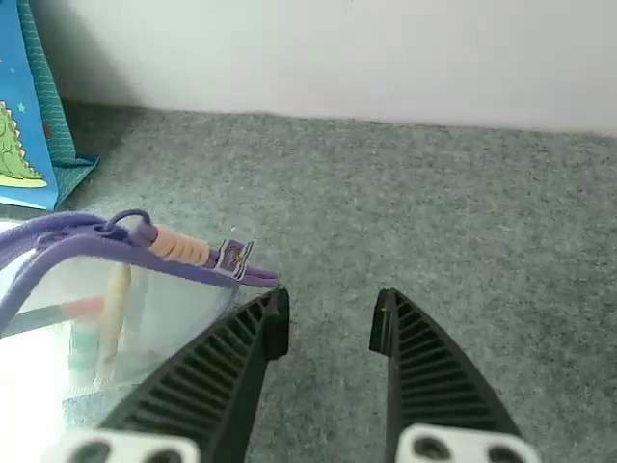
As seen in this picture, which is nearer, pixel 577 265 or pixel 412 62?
pixel 577 265

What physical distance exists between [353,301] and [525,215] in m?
0.16

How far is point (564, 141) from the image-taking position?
387 millimetres

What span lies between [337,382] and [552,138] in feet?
0.93

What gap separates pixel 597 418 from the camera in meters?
0.28

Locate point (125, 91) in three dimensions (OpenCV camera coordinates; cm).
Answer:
(-23.1, -17.0, 52.6)

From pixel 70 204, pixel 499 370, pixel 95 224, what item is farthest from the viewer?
pixel 70 204

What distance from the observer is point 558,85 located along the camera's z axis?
1.177ft

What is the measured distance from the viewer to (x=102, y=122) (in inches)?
21.62

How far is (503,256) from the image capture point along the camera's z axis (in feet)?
1.14

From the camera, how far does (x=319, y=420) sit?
1.035 feet

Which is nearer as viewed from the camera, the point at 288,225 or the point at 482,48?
the point at 482,48

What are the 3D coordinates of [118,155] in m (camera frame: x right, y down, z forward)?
(-0.233, -0.089, 0.509)

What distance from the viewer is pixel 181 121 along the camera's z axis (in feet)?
1.69

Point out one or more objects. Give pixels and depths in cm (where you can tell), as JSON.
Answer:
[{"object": "pink-and-green pen", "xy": [81, 309]}, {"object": "blue booklet", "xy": [24, 126], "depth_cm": 44.8}, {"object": "grey carpet", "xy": [463, 222], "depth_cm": 36.9}]

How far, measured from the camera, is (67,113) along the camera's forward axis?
574 millimetres

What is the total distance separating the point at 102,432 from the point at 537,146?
0.41 m

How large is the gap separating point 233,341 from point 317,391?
237 mm
